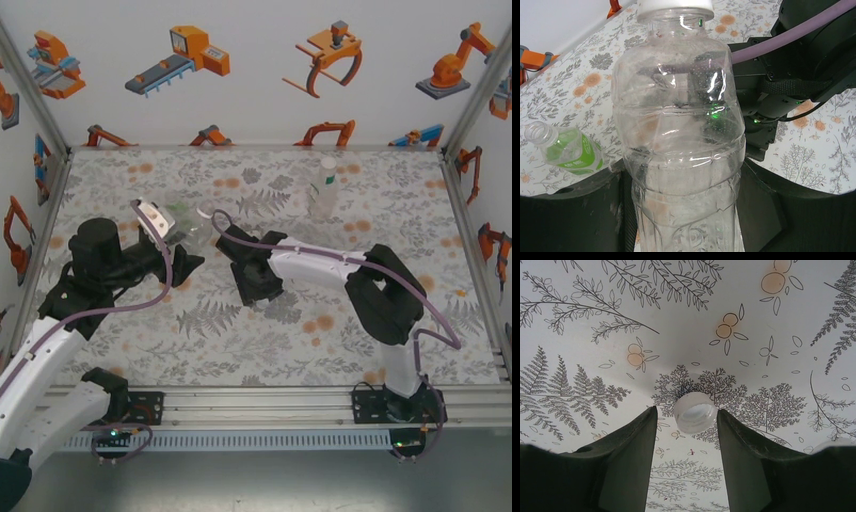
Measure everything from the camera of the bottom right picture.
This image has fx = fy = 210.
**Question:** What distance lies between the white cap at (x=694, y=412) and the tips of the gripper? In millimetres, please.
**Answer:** 6 millimetres

